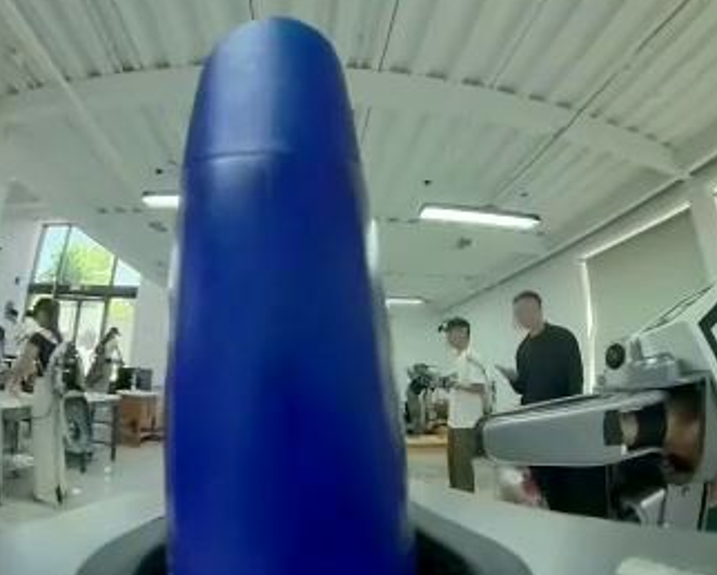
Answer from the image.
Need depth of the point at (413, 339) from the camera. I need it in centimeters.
Approx. 572.1 cm.
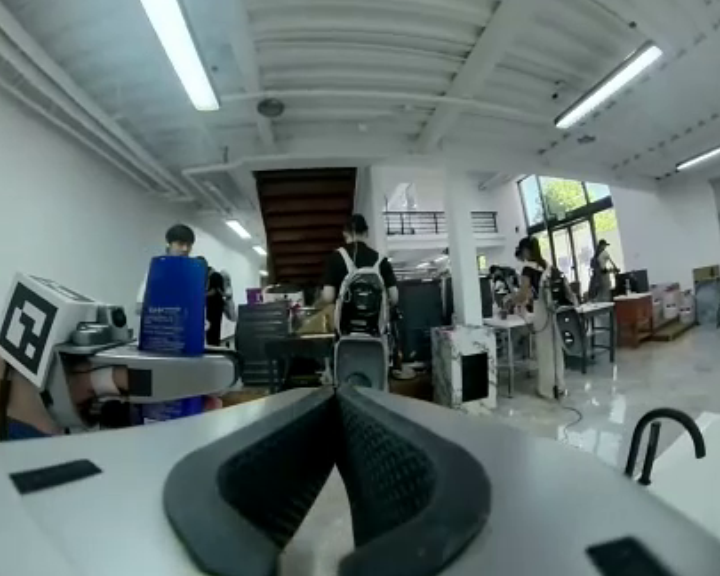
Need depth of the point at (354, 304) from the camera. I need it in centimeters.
Approx. 161.8 cm.
